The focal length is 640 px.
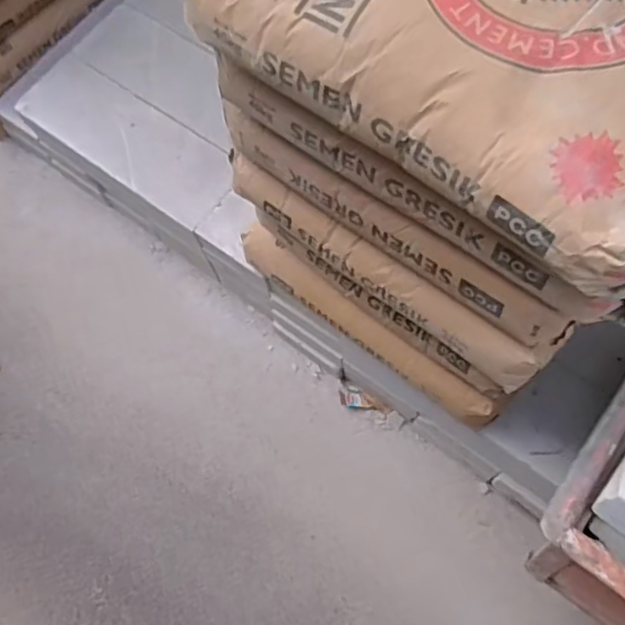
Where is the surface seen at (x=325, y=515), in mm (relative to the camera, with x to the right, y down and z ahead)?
(29, 437, 1413)

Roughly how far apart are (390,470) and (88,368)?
75.4 centimetres

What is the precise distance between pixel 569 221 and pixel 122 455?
1.21 meters

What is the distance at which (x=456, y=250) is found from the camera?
759 millimetres

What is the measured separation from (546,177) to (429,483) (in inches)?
40.06

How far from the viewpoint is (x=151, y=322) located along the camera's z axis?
62.86 inches

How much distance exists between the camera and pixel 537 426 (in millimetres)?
1229

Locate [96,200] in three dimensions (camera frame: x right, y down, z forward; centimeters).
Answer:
(-58.2, -30.4, 172.5)

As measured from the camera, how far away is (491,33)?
1.825 ft

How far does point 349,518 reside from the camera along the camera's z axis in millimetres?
1412

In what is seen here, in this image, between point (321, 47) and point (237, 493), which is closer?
point (321, 47)

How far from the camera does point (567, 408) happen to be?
47.57 inches

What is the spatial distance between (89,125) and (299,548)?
1070 mm

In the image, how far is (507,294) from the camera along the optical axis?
2.478 feet

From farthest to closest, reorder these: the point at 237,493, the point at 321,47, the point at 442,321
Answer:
1. the point at 237,493
2. the point at 442,321
3. the point at 321,47

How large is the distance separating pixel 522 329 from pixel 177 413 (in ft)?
3.08

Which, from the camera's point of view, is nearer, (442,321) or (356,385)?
(442,321)

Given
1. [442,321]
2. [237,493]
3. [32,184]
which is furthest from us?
[32,184]

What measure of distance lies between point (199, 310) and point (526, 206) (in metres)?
1.16

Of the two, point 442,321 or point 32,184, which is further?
point 32,184

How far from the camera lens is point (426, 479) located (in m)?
1.43

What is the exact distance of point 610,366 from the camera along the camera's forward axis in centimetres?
116.7

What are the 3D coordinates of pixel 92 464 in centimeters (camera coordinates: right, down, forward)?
(-49.5, 34.1, 147.1)
